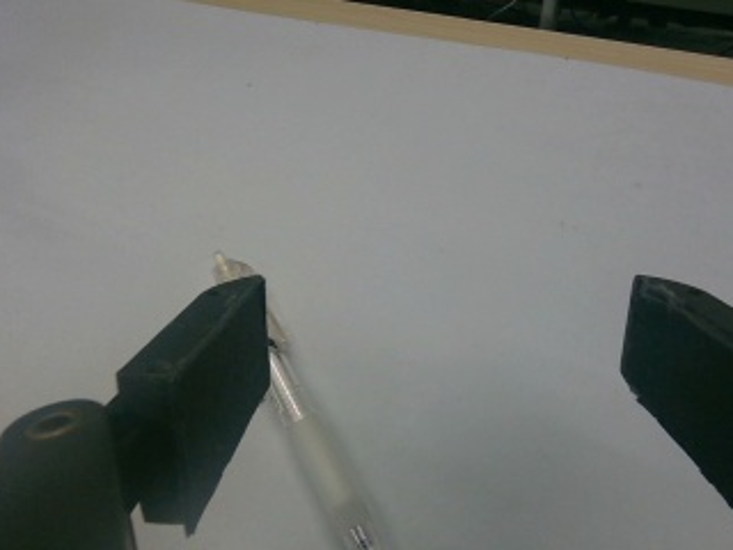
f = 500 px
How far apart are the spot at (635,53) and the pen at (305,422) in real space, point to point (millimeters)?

approx 377 mm

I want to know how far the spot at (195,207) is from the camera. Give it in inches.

10.3 in, roughly.

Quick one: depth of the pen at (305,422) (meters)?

The pen at (305,422) sits about 0.176 m away.

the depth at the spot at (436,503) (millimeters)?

Roughly 155 mm from the viewpoint.

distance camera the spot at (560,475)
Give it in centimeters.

Roughly 15.6 cm.

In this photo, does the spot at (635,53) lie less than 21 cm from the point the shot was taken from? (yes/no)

no

